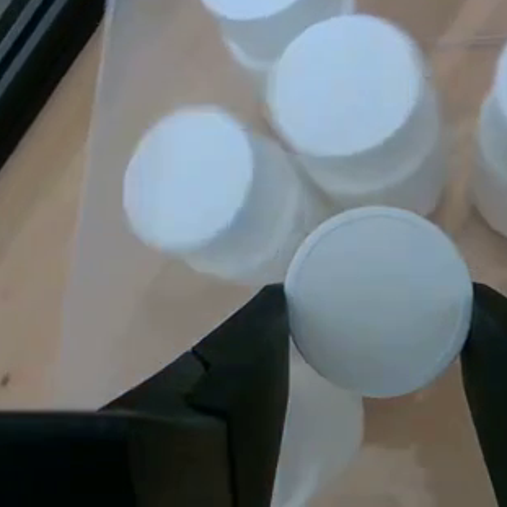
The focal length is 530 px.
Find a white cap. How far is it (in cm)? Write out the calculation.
Pixel: (379, 281)
Edges: (379, 207), (379, 396)
Size in the image = 396 - 207 = 189 px
True size ≈ 3.6 cm
Depth = focal length × true size / size in the image = 530 × 3.6 / 189 = 10.1 cm
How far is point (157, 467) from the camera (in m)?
0.042
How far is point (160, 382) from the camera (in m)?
0.066
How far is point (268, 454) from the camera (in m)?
0.080
